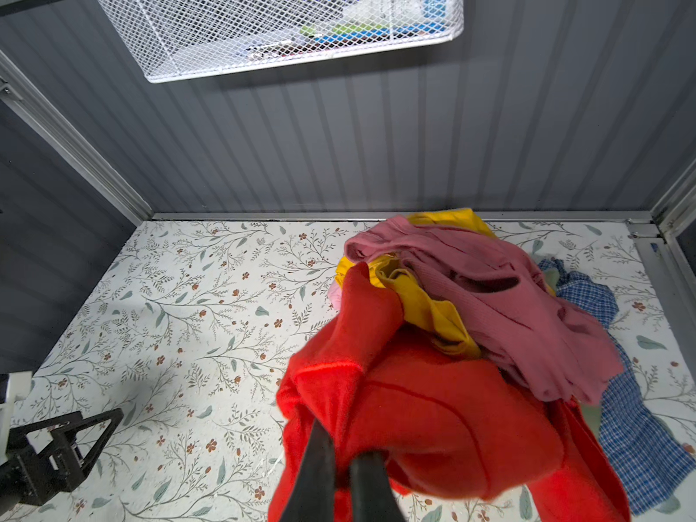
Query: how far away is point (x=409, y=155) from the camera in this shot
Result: 543mm
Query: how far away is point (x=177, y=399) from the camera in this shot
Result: 506mm
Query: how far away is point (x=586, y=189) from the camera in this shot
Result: 531mm
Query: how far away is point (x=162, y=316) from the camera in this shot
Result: 608mm
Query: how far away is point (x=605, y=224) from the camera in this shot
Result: 524mm
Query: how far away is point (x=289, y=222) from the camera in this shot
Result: 684mm
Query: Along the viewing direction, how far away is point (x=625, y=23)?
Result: 343mm
